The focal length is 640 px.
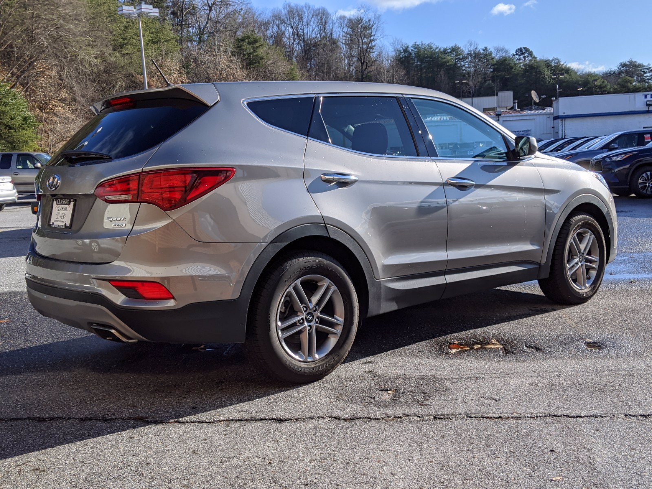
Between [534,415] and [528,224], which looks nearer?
[534,415]

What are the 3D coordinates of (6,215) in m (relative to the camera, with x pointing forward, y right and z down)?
(16.25, -8.14, -0.74)

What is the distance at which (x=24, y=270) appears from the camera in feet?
25.4

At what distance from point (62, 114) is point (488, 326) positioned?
3780cm

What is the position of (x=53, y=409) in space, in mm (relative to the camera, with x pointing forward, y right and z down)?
(3482, -1491, 903)

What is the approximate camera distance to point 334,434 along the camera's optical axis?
309 centimetres

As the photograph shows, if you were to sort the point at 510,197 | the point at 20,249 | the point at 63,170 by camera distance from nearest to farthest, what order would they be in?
the point at 63,170 < the point at 510,197 < the point at 20,249

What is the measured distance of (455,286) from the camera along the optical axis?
4.50 metres

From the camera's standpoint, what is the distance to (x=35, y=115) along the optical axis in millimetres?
35000

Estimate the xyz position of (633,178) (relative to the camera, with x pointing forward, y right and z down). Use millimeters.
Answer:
(15555, 7516, -1617)

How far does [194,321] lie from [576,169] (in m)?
3.68

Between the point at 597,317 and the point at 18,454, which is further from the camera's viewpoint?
the point at 597,317

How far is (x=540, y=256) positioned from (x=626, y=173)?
39.7 feet

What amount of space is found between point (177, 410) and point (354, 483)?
1.24m

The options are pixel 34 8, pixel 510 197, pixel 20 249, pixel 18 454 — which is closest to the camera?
pixel 18 454

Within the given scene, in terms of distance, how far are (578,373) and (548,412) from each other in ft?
2.30

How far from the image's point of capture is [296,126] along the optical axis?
3850 mm

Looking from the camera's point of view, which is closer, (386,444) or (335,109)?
(386,444)

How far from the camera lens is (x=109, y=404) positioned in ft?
11.6

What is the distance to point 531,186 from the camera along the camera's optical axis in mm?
4965

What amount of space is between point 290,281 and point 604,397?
184 cm

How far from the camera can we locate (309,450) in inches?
115

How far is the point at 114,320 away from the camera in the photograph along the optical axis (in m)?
3.38
